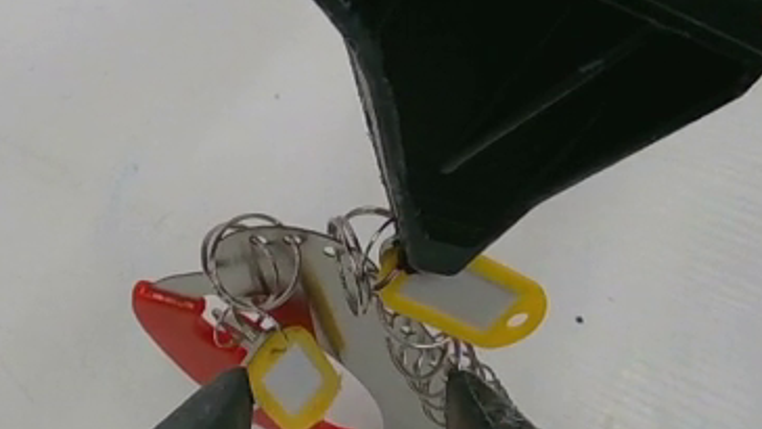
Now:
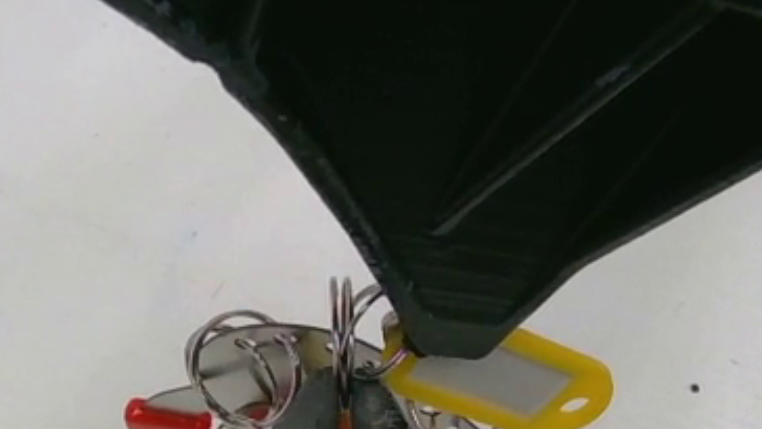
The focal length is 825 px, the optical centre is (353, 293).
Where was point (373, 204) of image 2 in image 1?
[402, 138]
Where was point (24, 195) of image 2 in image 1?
out of view
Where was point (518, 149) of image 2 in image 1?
[507, 107]
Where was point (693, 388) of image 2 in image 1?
[578, 319]
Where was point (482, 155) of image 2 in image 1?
[481, 110]
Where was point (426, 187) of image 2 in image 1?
[439, 129]
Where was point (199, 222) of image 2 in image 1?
[140, 158]
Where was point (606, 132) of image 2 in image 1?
[563, 100]
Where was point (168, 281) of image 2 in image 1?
[110, 211]
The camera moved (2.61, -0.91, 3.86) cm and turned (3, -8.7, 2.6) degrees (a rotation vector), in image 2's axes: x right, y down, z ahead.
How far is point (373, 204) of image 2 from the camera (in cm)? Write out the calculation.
Same point in image 1: (402, 138)
Lens distortion: small
With the camera's turn undone = (402, 138) rotated by (-3, 8.7, -2.6) degrees = (523, 175)
Shift in x = 523 - 373 = 150 px
Pixels from centre = 523 - 353 = 170 px
Depth = (focal length · move right - pixels from centre · move ahead) / shift = (825 · 2.61 - 170 · 3.86) / 150 = (2153.25 - 656.2) / 150 = 1497.05 / 150 = 10.0 cm
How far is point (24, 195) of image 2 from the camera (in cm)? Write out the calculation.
Same point in image 1: out of view, so can't triangulate
Depth ≈ 43.5 cm
